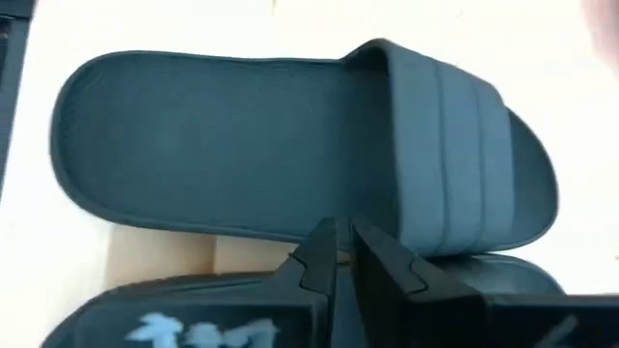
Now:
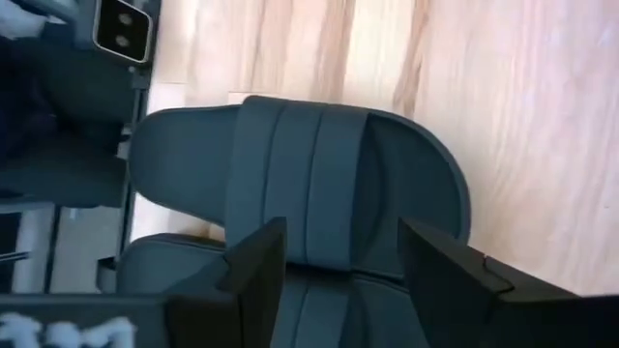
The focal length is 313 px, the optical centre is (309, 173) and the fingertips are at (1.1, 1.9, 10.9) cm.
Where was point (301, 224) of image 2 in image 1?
[478, 200]
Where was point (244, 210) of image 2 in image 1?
[426, 192]
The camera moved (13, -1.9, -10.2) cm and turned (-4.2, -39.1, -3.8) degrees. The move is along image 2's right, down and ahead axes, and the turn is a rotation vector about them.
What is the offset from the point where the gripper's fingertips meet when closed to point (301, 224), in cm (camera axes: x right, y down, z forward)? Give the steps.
Match in image 1: (478, 200)
Lens distortion: small
Without the rotation = (478, 200) rotated by (4.2, 39.1, 3.8) degrees = (1049, 234)
Disparity in x = 1049 − 301 = 748 px
Pixels from centre = 1049 − 309 = 740 px
Depth = (focal length × move right − pixels from centre × move ahead) / disparity = (313 × 13 − 740 × (-10.2)) / 748 = (4069 − (-7548)) / 748 = 11617 / 748 = 15.5 cm
Right of the camera = (x − centre x) × depth / focal length = (301 − 309) × 15.5 / 313 = -0.4 cm
Down from the camera = (y − centre y) × depth / focal length = (224 − 173) × 15.5 / 313 = 2.5 cm
Offset = (right, down, depth) − fingertips = (-0.4, 2.5, 15.5) − (1.1, 1.9, 10.9) = (-1.5, 0.6, 4.6) cm
Between the fingers? no
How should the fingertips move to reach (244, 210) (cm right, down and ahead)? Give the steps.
Match in image 1: (426, 192)
Lens distortion: small
Without the rotation = (426, 192) rotated by (4.2, 39.1, 3.8) degrees = (837, 200)
Disparity in x = 837 − 244 = 593 px
Pixels from centre = 837 − 309 = 528 px
Depth = (focal length × move right − pixels from centre × move ahead) / disparity = (313 × 13 − 528 × (-10.2)) / 593 = (4069 − (-5385.6)) / 593 = 9454.6 / 593 = 15.9 cm
Right of the camera = (x − centre x) × depth / focal length = (244 − 309) × 15.9 / 313 = -3.3 cm
Down from the camera = (y − centre y) × depth / focal length = (210 − 173) × 15.9 / 313 = 1.9 cm
Offset = (right, down, depth) − fingertips = (-3.3, 1.9, 15.9) − (1.1, 1.9, 10.9) = (-4.4, 0.0, 5.0) cm
Between the fingers? no
